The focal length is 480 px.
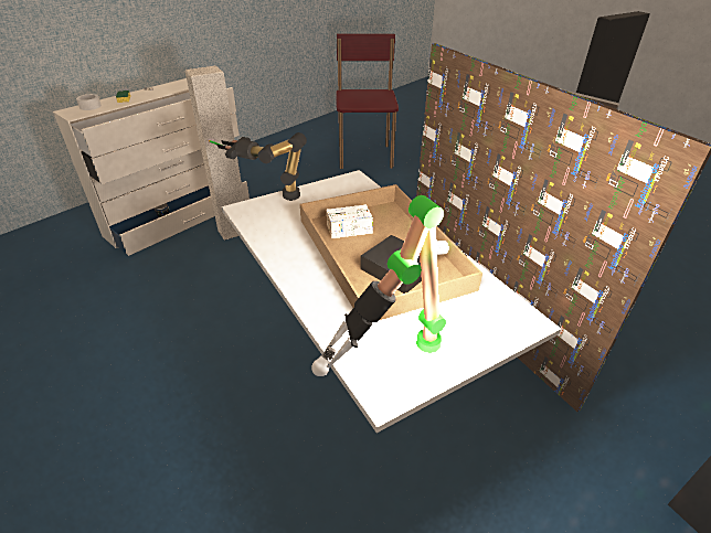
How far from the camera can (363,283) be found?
1528mm

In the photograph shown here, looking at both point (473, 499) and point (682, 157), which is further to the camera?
point (473, 499)

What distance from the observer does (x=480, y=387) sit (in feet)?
6.631

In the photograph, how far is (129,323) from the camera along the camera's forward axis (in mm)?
2307

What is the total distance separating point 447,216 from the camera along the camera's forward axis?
89.61 inches

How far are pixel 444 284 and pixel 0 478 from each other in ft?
5.595

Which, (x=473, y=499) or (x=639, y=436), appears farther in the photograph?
(x=639, y=436)

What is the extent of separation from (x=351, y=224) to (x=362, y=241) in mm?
71

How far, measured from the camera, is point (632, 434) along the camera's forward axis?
6.072 ft

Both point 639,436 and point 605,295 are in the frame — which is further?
point 639,436

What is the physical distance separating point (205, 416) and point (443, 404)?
96.2 cm

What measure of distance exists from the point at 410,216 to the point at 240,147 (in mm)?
702

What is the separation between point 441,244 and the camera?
60.36 inches

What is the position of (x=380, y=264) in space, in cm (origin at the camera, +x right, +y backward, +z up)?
(8.1, -150.9, 0.7)

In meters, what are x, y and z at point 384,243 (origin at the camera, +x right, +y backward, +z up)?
(0.100, -1.598, 0.078)

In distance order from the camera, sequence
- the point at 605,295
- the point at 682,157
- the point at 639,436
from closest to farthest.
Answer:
the point at 682,157 < the point at 605,295 < the point at 639,436

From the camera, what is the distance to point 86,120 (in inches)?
95.08

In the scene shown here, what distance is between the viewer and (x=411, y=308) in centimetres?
142.3

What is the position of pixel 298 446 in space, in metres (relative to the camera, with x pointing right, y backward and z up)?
(-0.214, -1.806, -0.683)

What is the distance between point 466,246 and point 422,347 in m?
1.034

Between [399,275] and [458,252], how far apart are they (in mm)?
601

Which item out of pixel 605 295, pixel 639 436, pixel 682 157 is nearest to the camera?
pixel 682 157

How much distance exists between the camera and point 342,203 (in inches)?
72.29
